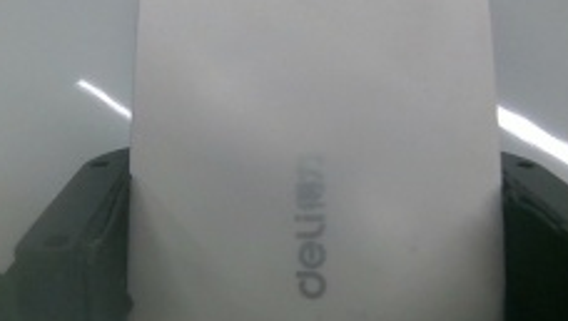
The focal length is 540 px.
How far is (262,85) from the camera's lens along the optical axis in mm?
85

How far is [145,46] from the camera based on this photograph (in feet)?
0.29

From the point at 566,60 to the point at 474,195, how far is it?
0.265 feet

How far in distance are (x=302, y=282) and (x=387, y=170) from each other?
0.02m

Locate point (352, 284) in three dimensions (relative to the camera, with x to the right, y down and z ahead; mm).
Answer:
(10, 18, 81)

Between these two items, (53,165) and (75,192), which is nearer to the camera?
(75,192)

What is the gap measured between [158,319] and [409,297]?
0.04 meters

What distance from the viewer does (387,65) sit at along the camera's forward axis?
0.281 ft

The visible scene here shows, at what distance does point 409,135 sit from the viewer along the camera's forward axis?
8.4 cm

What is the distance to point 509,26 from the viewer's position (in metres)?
0.15

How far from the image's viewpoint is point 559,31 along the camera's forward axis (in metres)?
0.14

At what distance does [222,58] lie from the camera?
86mm

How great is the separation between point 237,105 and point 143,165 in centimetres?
1.8

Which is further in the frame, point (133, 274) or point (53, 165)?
point (53, 165)

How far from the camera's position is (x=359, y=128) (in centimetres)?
8.4

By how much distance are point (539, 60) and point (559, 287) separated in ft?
0.29

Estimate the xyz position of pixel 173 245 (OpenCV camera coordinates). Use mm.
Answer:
(-17, 13, 82)

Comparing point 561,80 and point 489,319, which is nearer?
point 489,319

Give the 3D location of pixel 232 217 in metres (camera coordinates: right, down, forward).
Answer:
(-0.008, 0.009, 0.082)

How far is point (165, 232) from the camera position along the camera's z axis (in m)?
0.08
